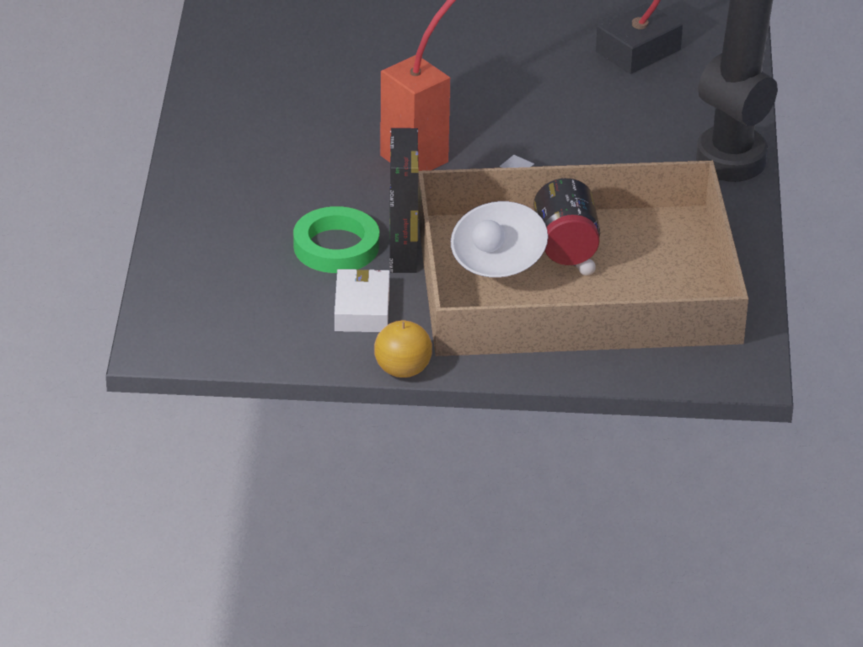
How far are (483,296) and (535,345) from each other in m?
0.13

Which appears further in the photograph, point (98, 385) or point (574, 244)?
point (98, 385)

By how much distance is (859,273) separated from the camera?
215.11 inches

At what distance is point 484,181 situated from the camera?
4.12 m

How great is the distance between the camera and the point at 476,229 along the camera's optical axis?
3994mm

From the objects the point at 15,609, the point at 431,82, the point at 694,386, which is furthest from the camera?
the point at 15,609

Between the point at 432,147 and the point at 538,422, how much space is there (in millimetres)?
1034

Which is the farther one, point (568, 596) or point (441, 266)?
point (568, 596)

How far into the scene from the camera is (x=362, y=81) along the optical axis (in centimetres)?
439.5

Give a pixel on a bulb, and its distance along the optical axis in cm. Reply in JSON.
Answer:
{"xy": [586, 267], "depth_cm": 403.1}

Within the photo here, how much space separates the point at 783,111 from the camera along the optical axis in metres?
5.85

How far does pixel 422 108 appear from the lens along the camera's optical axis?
163.23 inches

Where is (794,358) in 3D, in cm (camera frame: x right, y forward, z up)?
(62.8, 527.6, -6.0)

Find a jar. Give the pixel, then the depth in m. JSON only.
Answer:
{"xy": [568, 221], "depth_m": 3.984}

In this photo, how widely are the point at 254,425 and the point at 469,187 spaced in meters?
1.11

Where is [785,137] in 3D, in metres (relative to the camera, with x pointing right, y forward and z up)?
(0.672, 5.784, 0.352)

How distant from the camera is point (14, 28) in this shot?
6.03 meters

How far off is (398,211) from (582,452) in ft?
3.90

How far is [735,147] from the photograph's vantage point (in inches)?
165.44
